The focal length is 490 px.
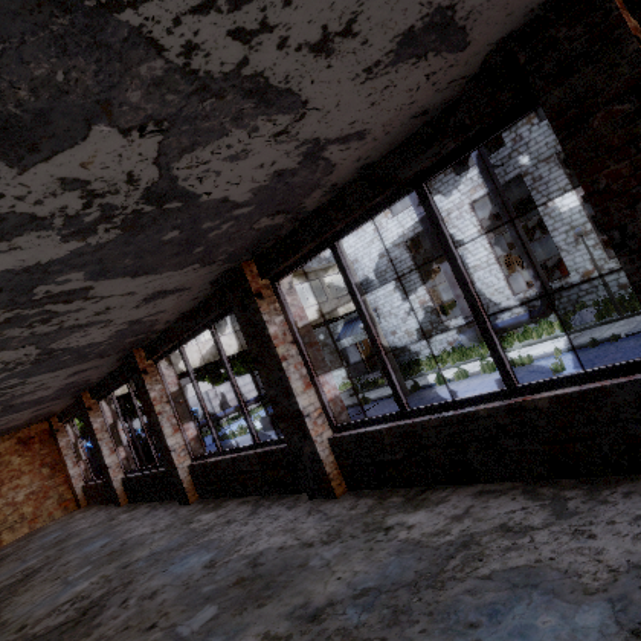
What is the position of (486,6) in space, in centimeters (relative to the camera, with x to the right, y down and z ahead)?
(95, -182, 282)

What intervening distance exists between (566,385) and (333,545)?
256 centimetres

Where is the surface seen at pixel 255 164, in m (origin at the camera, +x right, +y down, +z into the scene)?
(-0.49, -1.17, 3.57)

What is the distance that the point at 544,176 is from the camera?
2213cm

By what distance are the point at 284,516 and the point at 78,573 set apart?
3.94 metres

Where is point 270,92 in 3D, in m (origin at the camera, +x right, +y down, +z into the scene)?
(-0.29, -1.30, 2.73)

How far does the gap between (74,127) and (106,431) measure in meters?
12.4

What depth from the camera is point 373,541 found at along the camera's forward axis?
4.49 m

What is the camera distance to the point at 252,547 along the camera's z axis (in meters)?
5.61

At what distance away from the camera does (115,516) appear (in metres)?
11.6

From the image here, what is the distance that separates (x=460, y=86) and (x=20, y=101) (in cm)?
308

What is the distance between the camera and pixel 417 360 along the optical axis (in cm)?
2823

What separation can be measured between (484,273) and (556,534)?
2321 cm

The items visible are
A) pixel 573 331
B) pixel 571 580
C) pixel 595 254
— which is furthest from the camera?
pixel 595 254

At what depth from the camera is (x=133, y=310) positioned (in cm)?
640

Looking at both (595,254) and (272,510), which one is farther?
(595,254)

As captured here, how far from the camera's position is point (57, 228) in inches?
127

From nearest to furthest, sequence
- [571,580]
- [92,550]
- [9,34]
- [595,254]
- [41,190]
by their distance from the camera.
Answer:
[9,34]
[41,190]
[571,580]
[92,550]
[595,254]

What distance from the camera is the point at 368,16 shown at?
243 centimetres

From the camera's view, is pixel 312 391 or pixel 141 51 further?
pixel 312 391

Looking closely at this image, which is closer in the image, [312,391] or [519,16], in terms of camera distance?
[519,16]

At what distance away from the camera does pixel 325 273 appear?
29.6 m

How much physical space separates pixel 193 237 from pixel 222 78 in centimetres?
231
